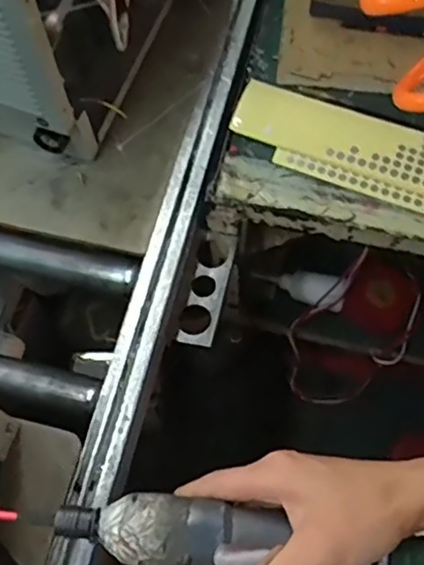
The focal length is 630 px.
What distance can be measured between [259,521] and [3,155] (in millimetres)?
580

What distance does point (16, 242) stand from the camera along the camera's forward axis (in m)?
0.745

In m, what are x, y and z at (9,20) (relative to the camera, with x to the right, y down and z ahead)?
(-0.178, -0.230, 0.550)

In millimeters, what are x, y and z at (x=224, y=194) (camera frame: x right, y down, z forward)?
(15, -102, 727)

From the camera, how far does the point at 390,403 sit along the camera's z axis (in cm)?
115.8

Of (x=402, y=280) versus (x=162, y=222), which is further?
(x=402, y=280)

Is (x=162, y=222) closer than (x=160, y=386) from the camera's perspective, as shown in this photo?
Yes

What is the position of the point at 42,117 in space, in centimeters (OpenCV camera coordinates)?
(-17.7, -17.2, 65.3)

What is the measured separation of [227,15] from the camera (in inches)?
34.25

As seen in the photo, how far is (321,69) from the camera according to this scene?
31.07 inches

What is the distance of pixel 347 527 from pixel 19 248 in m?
0.535

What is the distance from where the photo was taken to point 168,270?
28.20 inches

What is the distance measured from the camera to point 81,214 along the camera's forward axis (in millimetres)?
746

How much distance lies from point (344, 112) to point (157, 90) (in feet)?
0.844

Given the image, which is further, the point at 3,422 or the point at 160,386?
the point at 160,386

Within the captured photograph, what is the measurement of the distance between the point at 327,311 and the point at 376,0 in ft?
2.657

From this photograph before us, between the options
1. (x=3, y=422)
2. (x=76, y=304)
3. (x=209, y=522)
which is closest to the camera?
(x=209, y=522)

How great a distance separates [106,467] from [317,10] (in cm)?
62.9

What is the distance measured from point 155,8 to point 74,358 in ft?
2.025

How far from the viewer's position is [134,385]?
0.666 meters

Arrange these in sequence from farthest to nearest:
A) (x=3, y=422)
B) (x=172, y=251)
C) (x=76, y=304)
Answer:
1. (x=76, y=304)
2. (x=172, y=251)
3. (x=3, y=422)

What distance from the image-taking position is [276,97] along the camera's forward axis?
2.540ft

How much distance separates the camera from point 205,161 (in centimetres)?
76.2
